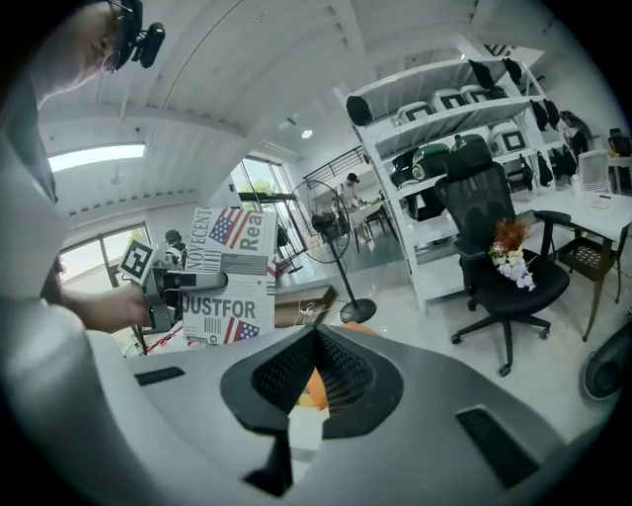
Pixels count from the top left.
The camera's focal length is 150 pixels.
camera proximity point (352, 181) vs the book at pixel (232, 278): the book at pixel (232, 278)
straight-line distance the book at pixel (232, 278) to point (394, 182): 2.11 metres
line length point (352, 181) to point (433, 205): 1.88 metres
distant one of point (433, 205), point (197, 314): point (433, 205)
point (335, 179) minus point (394, 182) depth: 5.56 metres
estimated depth of point (221, 152): 2.07 metres
point (373, 180) distance from point (197, 314): 7.82 metres
